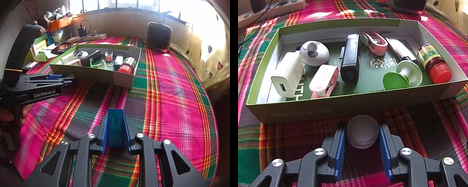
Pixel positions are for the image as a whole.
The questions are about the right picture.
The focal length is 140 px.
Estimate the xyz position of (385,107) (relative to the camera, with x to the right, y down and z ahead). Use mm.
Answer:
(31, 14, 135)

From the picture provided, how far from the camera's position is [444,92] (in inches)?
5.34

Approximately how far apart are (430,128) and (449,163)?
0.250 ft

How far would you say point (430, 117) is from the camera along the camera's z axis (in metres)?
0.138

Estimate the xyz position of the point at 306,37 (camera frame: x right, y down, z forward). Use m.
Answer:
(-0.077, -0.090, 0.208)

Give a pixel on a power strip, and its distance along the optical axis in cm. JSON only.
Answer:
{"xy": [270, 12], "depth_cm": 28.0}

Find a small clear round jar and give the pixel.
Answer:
(362, 132)

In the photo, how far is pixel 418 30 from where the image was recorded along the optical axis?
0.706 feet

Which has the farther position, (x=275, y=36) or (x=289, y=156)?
(x=275, y=36)

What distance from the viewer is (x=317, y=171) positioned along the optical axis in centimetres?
6.8

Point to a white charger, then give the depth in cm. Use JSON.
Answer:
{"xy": [287, 76], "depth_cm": 12.5}

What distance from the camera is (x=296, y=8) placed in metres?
0.325

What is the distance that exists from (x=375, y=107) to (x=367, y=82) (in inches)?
1.66

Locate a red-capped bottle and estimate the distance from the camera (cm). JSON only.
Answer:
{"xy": [434, 63], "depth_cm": 15.4}

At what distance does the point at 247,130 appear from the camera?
0.121m

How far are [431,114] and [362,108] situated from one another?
0.081m

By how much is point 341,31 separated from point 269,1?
0.442 meters

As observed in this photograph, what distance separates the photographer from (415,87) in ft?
0.381

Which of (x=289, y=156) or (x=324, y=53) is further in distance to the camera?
(x=324, y=53)

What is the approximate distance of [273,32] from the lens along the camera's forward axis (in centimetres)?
24.1

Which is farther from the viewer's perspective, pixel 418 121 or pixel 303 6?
pixel 303 6

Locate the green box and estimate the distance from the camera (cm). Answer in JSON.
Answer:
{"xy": [338, 109], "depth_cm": 12.2}
